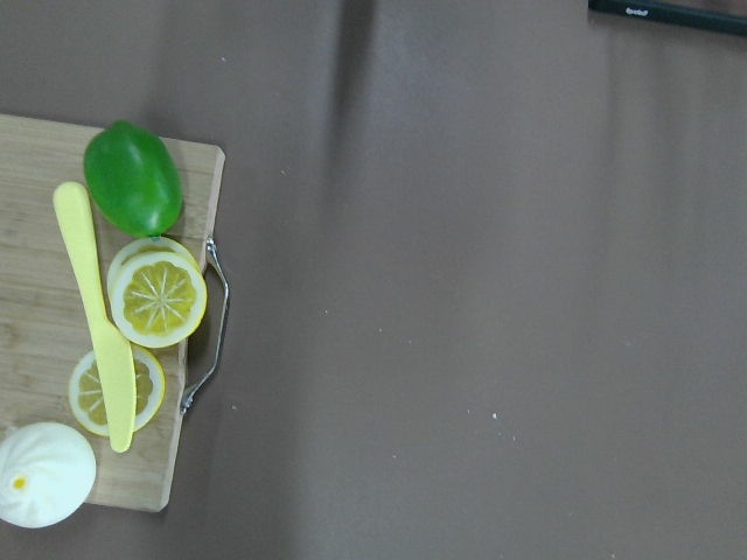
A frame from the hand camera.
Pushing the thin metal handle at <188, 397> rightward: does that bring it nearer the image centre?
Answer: yes
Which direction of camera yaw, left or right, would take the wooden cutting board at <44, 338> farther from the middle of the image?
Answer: right
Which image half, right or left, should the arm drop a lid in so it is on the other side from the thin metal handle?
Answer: right
